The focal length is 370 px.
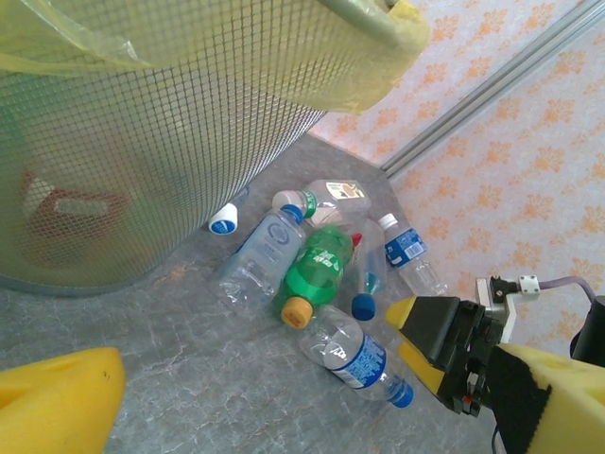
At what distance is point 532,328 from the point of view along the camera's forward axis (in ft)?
2.18

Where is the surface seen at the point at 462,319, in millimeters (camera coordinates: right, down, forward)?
(142, 79, 318)

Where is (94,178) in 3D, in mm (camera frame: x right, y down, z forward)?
(-100, -24, 181)

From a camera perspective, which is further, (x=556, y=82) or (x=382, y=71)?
(x=556, y=82)

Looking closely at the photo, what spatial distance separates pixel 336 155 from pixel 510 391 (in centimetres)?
70.3

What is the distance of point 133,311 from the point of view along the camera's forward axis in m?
0.31

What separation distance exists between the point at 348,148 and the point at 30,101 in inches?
29.99

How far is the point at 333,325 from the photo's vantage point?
15.09 inches

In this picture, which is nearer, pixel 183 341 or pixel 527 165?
pixel 183 341

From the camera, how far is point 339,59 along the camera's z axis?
0.494ft

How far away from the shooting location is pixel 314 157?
689 millimetres

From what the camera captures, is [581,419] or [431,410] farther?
[431,410]

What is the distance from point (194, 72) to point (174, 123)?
30 mm

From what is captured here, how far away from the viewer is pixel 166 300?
336mm

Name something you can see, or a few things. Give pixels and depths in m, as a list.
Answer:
- blue label [355,352]: 0.384 m

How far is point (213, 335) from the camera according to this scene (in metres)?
0.35

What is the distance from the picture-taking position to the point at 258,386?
35.0cm

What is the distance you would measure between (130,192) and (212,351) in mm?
194
